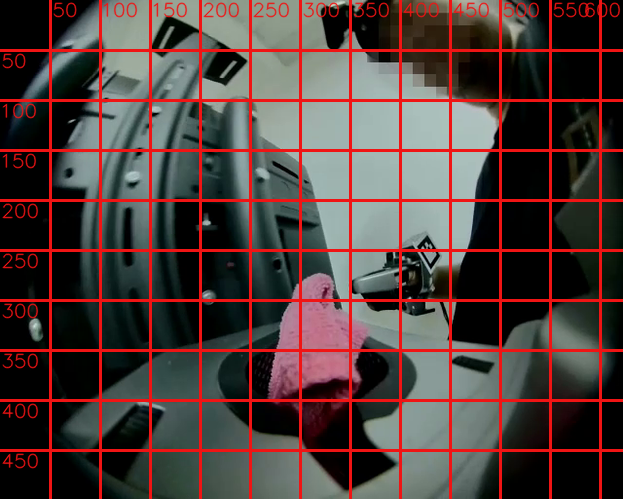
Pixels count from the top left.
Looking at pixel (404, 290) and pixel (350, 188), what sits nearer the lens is pixel (404, 290).
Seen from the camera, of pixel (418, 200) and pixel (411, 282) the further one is pixel (418, 200).
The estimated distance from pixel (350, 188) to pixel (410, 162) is 29 cm.
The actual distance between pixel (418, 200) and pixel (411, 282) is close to 44 cm.
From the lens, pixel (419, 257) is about 25 cm away.
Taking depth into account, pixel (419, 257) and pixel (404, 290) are 7 cm apart.
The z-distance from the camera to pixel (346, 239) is 66 cm.
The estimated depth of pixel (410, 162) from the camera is 50 cm.
